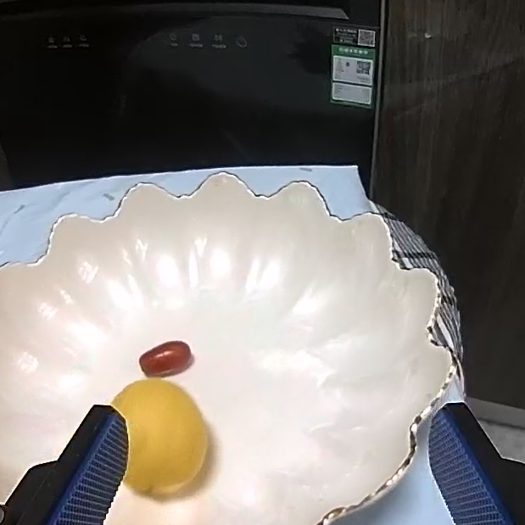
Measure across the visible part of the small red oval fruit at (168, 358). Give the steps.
True size ≈ 3.3 cm
Edge pixels: (142, 369), (190, 350)
Size in the image = √((190 − 142)² + (369 − 350)²) = 52 px
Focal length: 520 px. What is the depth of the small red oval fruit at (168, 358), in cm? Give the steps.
Depth = focal length × true size ÷ size in the image = 520 × 3.3 ÷ 52 = 33.0 cm
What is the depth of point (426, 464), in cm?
27.4
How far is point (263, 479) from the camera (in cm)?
26.7
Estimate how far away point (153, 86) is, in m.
0.587
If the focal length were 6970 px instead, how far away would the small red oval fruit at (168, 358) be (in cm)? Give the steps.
Depth = focal length × true size ÷ size in the image = 6970 × 3.3 ÷ 52 = 442.3 cm
